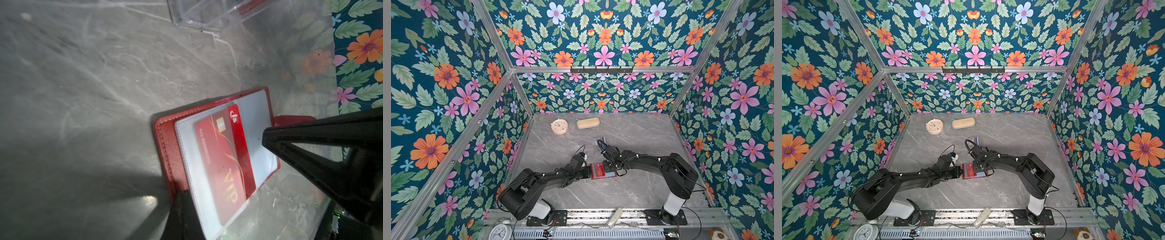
1. Is the surface at (68, 88) nearer to the point the photo was taken from than the red credit card at (224, 158)?
yes
2. If I'm looking through this camera, how far away is the surface at (266, 163), in centimeters?
approx. 16.5 centimeters
3. What is the distance between the surface at (311, 167) and the red credit card at (224, 158), measured point to point, in centimeters?
approx. 6.9 centimeters
4. Need to know how much deeper the surface at (278, 195) is than the surface at (101, 142). Report lengths in centimeters.
approx. 11.9 centimeters
5. What depth does the camera see the surface at (57, 158) at, in centimeters?
approx. 6.9 centimeters
6. Say the depth of the surface at (58, 96). Report lengths in centimeters.
approx. 7.0 centimeters
7. The surface at (311, 167) — depth, in centimeters?
approx. 10.9 centimeters
